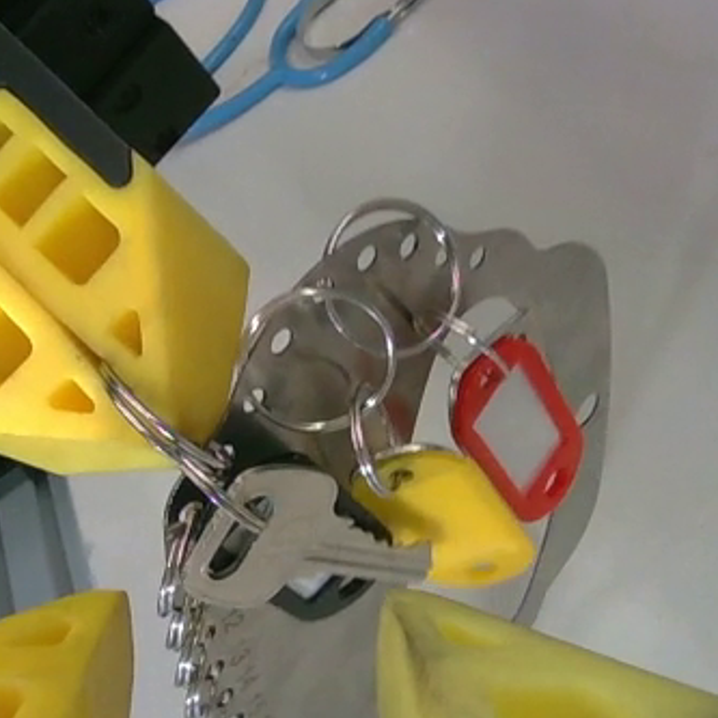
- the stethoscope seen at column 337, row 59 above/below tool axis (wrist cam): Up: 0.4 centimetres.
- forward gap from the jaw tips along the approach axis to the yellow tag seen at column 443, row 503: 5.2 centimetres.
- tool tip to the stethoscope seen at column 337, row 59 along axis: 36.4 centimetres.
- the yellow tag seen at column 443, row 503 horizontal side vs hand: Right.
- lateral gap from the jaws to the stethoscope seen at column 337, row 59: Right: 4.1 centimetres.
